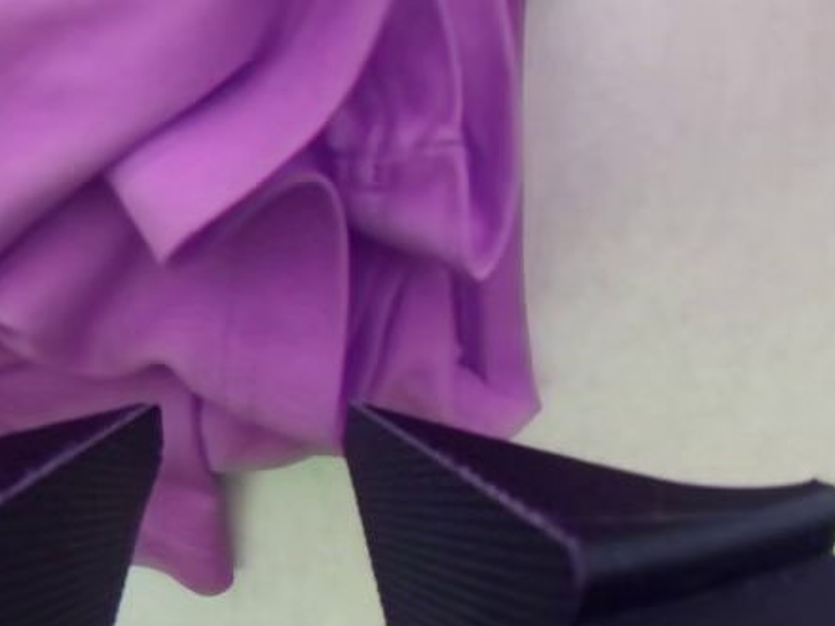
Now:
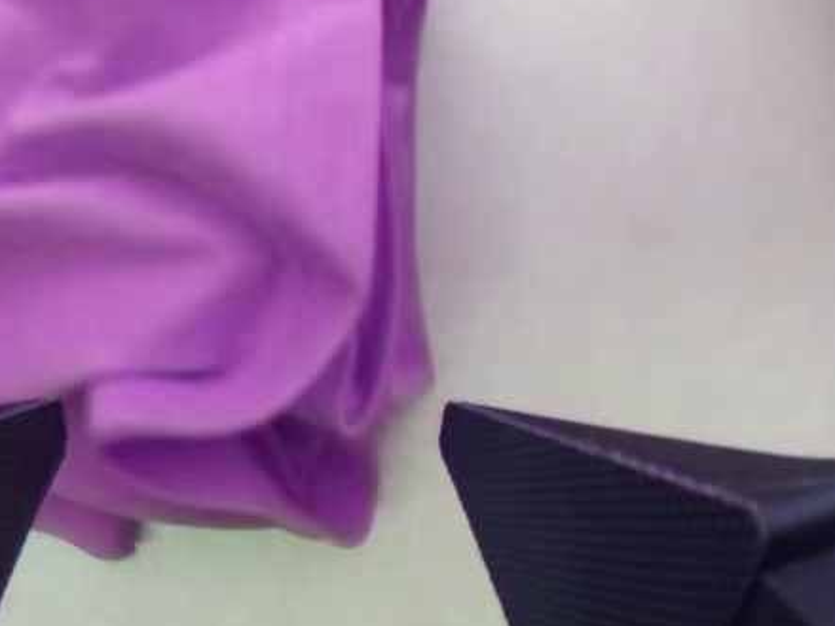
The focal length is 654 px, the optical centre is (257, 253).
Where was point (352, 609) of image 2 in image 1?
hidden
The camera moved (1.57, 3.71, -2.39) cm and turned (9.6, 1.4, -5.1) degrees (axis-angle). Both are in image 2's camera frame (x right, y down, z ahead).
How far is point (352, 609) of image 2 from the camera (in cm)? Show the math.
Same point in image 1: hidden, so can't triangulate
Depth by eye ≈ 18.7 cm
